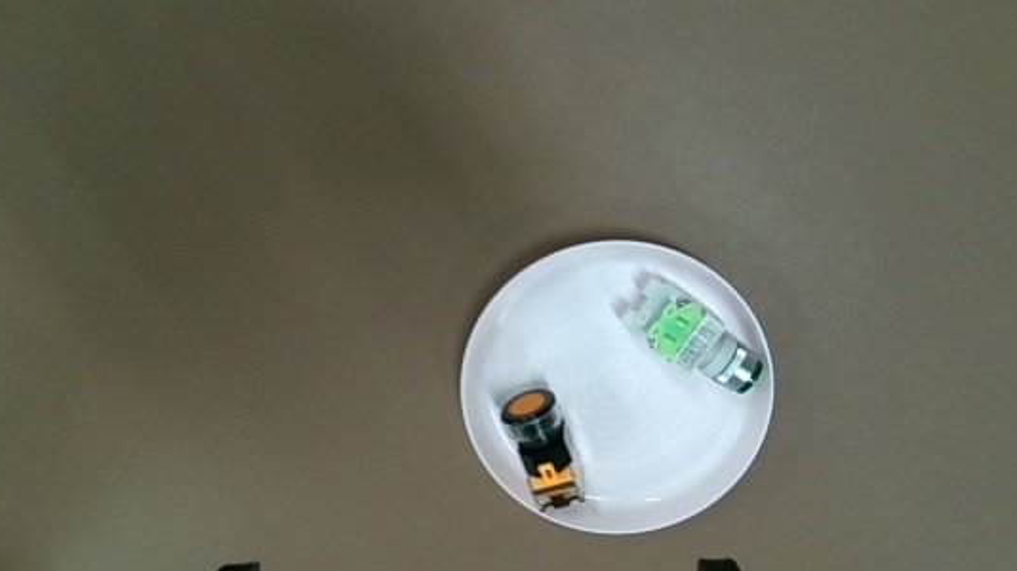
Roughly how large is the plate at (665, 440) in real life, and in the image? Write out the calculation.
Actual span ≈ 18.4 cm
Edge pixels: (461, 387), (772, 387)
Span in pixels = 772 − 461 = 311 px
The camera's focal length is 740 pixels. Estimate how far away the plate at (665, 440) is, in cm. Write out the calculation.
Distance = focal length × actual span / span in pixels = 740 × 18.4 / 311 = 43.8 cm
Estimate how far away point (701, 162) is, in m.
0.42
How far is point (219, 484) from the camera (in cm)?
48.8
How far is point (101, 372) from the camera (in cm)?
47.4
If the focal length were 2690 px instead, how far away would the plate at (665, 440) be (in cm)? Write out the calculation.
Distance = focal length × actual span / span in pixels = 2690 × 18.4 / 311 = 159.2 cm
